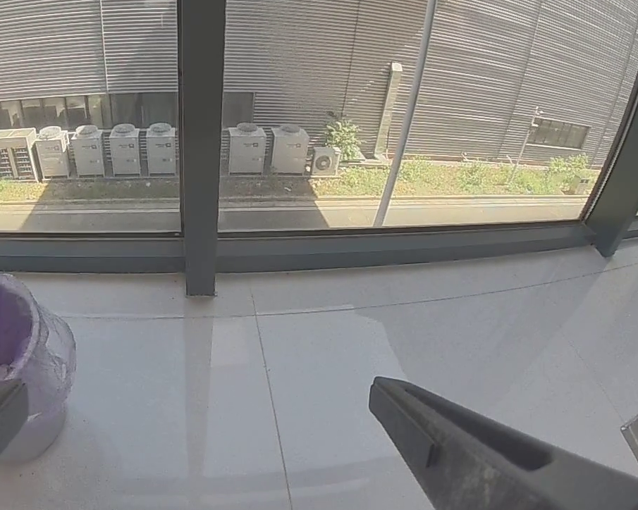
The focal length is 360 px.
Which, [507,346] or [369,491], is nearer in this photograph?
[369,491]

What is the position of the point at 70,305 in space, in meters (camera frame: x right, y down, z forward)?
(-0.517, 0.123, 0.661)

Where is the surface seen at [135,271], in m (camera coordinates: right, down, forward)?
(-0.411, 0.046, 0.765)

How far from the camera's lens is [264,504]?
1.626 feet

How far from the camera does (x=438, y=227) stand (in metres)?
1.050

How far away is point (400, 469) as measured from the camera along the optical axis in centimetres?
58.0

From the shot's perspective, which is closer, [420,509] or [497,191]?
[420,509]

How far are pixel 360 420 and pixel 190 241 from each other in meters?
0.445

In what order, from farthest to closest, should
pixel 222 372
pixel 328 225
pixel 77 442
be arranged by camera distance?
pixel 328 225, pixel 222 372, pixel 77 442

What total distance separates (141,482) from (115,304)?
37.8 cm

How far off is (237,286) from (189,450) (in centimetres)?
38.1

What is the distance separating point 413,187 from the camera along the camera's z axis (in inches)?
37.12

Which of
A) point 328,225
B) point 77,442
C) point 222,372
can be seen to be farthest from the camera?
point 328,225

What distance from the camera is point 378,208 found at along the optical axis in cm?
95.1

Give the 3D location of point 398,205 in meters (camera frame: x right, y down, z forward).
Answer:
(0.207, -0.123, 0.967)

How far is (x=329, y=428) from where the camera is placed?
614mm

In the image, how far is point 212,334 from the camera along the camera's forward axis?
0.708 metres

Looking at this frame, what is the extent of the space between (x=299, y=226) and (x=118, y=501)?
0.686 metres

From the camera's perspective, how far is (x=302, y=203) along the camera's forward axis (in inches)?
34.28

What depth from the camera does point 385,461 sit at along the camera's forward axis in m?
0.587

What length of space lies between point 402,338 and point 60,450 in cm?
67.5

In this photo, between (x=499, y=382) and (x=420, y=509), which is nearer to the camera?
(x=420, y=509)

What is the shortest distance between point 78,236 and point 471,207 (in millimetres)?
1051
